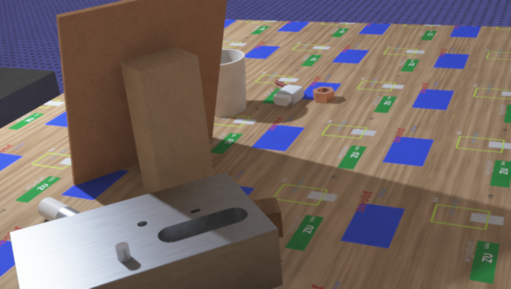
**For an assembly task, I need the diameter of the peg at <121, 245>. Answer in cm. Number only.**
1.0

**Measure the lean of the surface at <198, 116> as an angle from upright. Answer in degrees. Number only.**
0

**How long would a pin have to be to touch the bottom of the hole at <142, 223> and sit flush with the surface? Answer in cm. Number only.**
0.3

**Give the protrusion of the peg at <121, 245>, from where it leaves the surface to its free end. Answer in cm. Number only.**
1.1

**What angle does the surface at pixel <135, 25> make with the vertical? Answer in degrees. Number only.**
22

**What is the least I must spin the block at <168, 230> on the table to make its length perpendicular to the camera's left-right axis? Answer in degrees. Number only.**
69

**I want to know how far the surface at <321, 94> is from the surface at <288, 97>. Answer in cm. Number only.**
4.4

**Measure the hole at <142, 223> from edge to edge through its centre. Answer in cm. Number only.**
0.8

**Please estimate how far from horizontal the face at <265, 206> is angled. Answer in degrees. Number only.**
0

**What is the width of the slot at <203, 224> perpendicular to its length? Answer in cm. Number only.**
2.4

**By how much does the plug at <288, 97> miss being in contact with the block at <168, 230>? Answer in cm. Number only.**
28.0

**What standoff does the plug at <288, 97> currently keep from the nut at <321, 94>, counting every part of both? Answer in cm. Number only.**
1.5

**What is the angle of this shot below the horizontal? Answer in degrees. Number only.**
25

